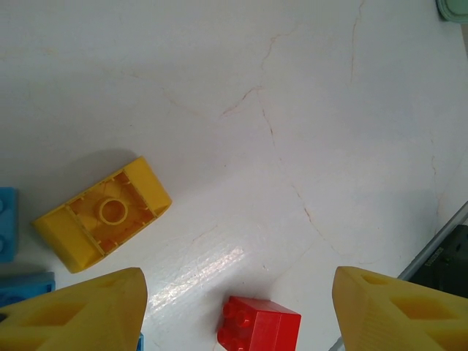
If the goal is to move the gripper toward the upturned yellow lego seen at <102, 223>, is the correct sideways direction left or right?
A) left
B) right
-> A)
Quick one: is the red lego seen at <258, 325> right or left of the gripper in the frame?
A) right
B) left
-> A)
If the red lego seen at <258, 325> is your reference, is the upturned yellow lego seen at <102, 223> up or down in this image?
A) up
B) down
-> A)
